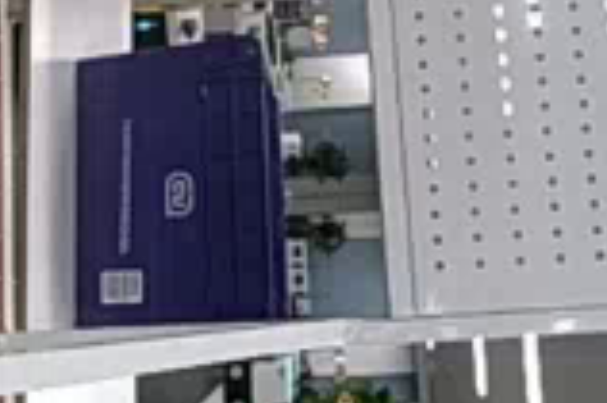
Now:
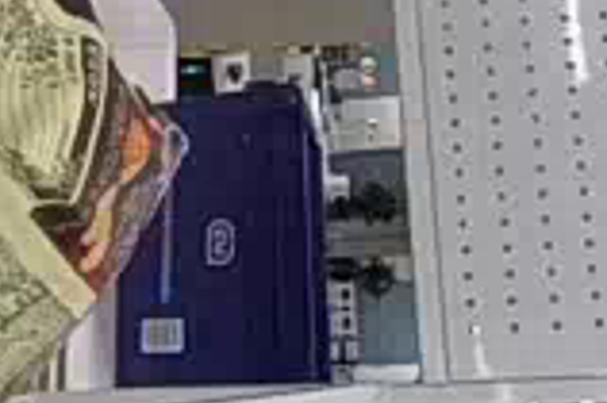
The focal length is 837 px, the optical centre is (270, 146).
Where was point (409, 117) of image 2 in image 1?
[378, 59]
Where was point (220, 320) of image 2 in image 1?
[180, 272]
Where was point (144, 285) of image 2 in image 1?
[103, 237]
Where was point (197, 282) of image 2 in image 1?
[157, 234]
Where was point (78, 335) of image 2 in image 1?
[37, 287]
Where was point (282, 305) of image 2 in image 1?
[241, 255]
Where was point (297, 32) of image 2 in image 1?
out of view
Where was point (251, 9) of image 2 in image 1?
out of view
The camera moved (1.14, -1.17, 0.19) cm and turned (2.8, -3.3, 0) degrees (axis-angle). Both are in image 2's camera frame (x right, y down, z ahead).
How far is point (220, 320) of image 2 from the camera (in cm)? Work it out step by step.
Match in image 1: (180, 272)
Lens distortion: small
Corrected for the turn = (180, 272) rotated by (-2.8, 3.3, 0) degrees = (228, 314)
Parallax in x = 228 - 220 = 8 px, too small to triangulate
Depth by eye ~ 133.7 cm
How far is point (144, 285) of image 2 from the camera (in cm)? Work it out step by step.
Match in image 1: (103, 237)
Lens distortion: small
Corrected for the turn = (103, 237) rotated by (-2.8, 3.3, 0) degrees = (152, 278)
Parallax in x = 152 - 144 = 8 px, too small to triangulate
Depth by eye ~ 138.3 cm
